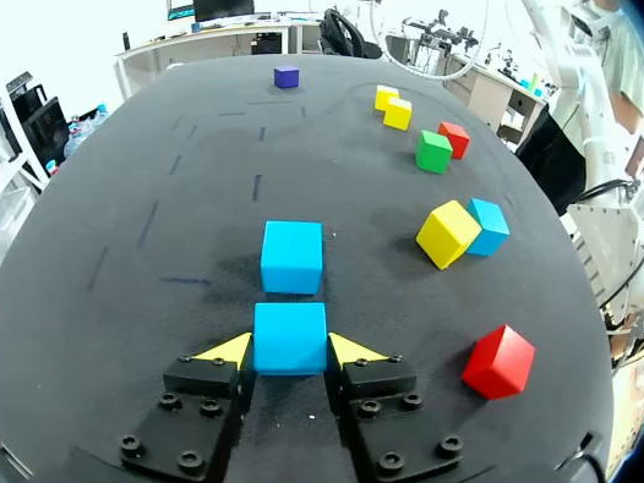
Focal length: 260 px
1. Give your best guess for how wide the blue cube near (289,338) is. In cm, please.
~3.0 centimeters
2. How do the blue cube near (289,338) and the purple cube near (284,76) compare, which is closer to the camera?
The blue cube
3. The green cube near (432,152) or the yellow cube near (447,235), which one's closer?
The yellow cube
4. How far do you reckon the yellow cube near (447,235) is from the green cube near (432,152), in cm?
~11.2 centimeters
